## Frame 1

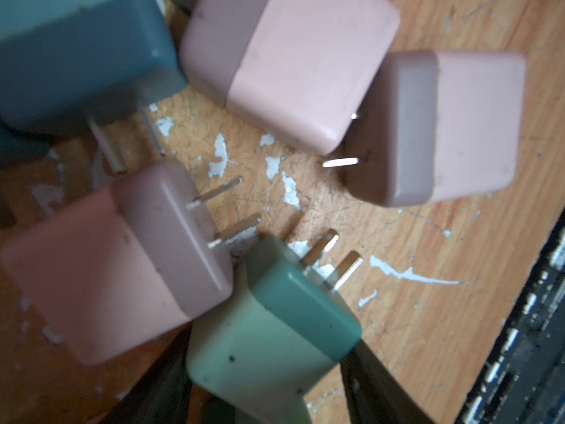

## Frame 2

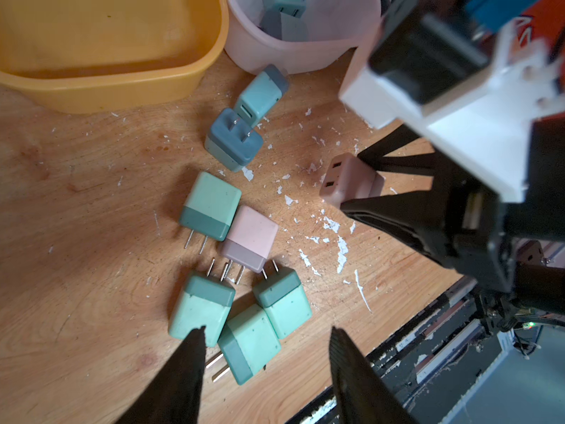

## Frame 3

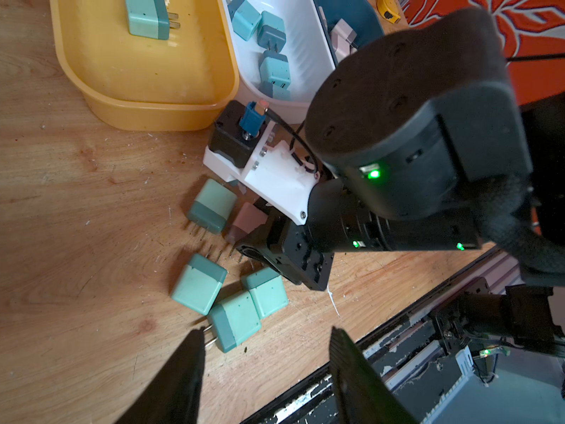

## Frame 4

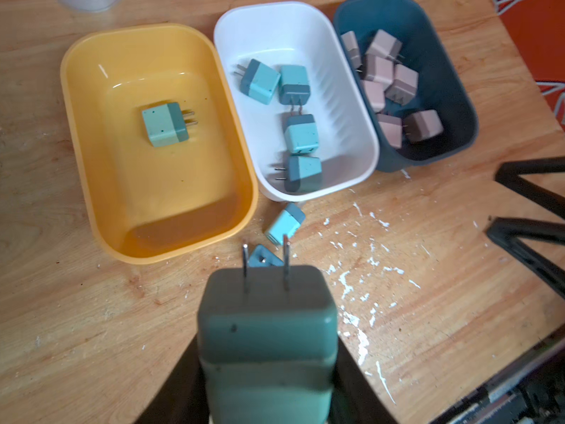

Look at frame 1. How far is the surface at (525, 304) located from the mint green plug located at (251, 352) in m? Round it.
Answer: 0.16 m
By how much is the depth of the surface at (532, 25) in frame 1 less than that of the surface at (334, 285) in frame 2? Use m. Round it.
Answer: 0.17 m
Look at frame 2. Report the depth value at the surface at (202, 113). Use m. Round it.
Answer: 0.22 m
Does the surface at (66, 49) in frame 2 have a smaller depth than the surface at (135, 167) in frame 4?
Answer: Yes
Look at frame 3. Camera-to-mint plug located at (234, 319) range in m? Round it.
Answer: 0.24 m
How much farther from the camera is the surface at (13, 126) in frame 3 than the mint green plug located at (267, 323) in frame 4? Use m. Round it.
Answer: 0.14 m
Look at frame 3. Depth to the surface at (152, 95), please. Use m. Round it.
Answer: 0.27 m
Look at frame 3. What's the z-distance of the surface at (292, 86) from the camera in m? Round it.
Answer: 0.39 m
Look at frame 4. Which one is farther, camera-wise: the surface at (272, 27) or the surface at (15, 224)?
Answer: The surface at (272, 27)
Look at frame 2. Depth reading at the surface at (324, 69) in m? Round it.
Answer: 0.29 m
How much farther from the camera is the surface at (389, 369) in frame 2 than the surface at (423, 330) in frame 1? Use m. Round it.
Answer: 0.18 m
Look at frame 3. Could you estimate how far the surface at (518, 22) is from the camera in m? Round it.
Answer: 0.58 m
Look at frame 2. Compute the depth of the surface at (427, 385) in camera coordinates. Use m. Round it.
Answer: 0.32 m
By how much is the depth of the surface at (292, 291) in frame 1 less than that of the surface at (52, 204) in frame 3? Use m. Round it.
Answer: 0.13 m
